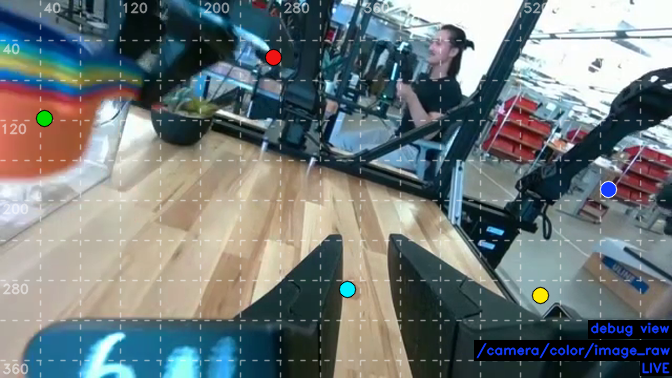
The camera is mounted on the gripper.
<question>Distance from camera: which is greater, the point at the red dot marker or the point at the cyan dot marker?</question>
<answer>The point at the cyan dot marker.</answer>
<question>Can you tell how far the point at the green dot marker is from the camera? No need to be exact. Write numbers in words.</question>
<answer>One hundred seventy-five millimetres.</answer>
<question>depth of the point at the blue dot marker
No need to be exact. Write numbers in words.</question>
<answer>Four thousand three hundred seventy-one millimetres.</answer>
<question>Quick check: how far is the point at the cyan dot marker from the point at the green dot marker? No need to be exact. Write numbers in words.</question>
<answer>Three hundred ten millimetres.</answer>
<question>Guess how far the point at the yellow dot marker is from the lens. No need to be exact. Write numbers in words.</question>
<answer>Two thousand five hundred twenty-three millimetres.</answer>
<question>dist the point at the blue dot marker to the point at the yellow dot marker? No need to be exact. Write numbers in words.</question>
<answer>Two thousand eight hundred forty millimetres.</answer>
